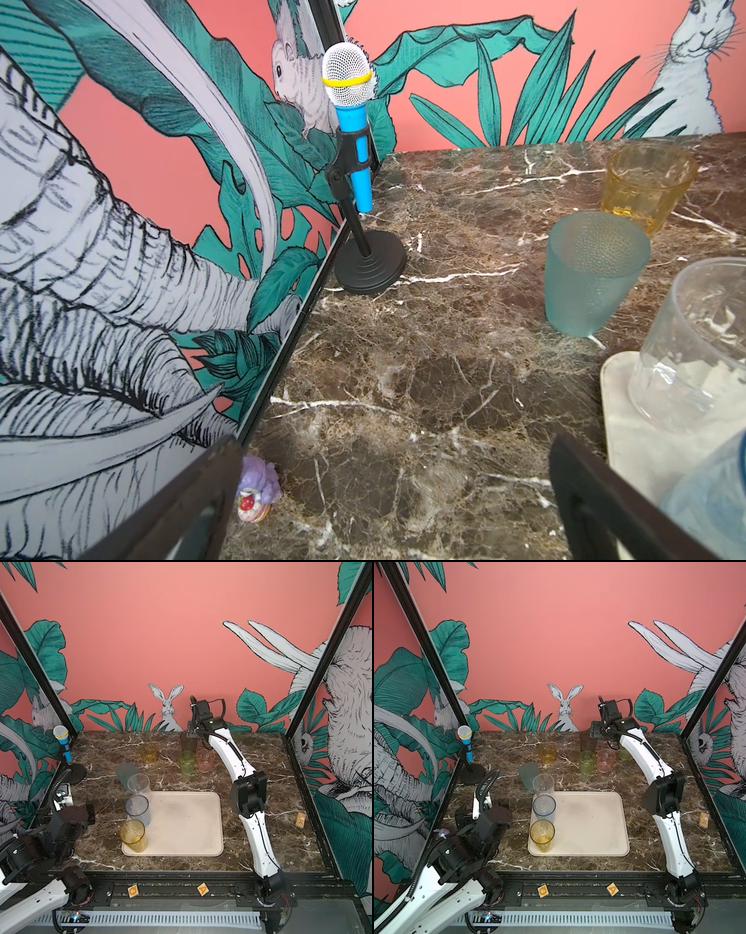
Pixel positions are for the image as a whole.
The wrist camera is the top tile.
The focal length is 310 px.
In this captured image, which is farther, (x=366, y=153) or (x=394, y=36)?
(x=394, y=36)

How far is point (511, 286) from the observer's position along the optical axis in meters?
0.401

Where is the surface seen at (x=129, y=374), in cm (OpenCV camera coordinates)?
(-22.7, 8.4, 31.4)

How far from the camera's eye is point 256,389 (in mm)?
473

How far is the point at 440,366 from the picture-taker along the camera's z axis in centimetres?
36.7

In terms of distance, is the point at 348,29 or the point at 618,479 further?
the point at 348,29

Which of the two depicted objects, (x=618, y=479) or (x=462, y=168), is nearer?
(x=618, y=479)

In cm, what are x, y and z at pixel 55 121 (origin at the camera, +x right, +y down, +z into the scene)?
(-24.0, -11.2, 25.0)

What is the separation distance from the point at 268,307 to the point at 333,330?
109 millimetres

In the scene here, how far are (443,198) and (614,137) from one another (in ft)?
1.035

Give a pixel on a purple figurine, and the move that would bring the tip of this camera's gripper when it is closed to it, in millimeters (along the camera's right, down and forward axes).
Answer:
(256, 488), offset (-113, 135, 213)

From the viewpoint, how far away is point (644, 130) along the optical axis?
1.629 ft

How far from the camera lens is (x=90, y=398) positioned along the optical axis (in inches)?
11.34

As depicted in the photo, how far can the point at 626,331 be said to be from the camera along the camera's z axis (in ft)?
1.077

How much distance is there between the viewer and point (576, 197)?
45.6 cm

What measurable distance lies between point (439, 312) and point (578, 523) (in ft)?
1.089

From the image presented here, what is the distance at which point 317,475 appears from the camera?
337 mm

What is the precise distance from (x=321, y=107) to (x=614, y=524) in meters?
0.612
